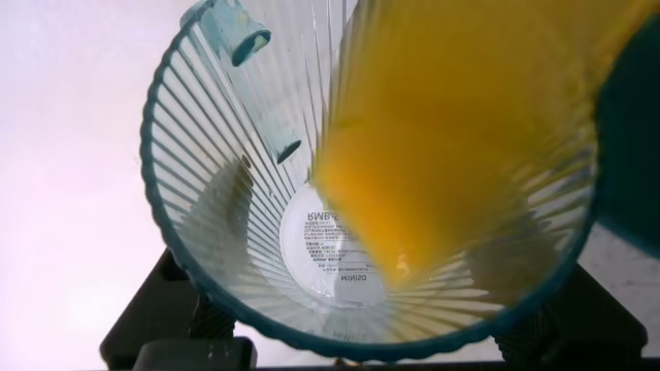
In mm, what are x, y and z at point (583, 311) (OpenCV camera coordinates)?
(54, 27, 69)

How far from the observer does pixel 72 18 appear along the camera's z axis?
202mm

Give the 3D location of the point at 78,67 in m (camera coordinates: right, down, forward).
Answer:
(-0.155, -0.074, 0.208)

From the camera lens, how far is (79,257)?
22.3 centimetres

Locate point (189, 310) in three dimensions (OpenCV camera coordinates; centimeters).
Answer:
(-2.9, 2.8, 7.2)

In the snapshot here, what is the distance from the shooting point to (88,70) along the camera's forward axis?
209 millimetres

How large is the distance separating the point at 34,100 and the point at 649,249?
376 mm

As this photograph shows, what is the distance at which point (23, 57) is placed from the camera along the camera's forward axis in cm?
20.4

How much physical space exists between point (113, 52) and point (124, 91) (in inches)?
0.96

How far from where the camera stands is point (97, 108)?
0.214 meters

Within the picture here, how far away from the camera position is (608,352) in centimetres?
6.4

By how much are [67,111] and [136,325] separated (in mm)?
205

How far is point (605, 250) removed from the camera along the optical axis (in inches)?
8.06

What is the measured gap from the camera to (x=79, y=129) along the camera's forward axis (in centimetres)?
21.5

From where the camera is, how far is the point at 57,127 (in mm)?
213

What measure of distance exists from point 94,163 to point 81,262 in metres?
0.068
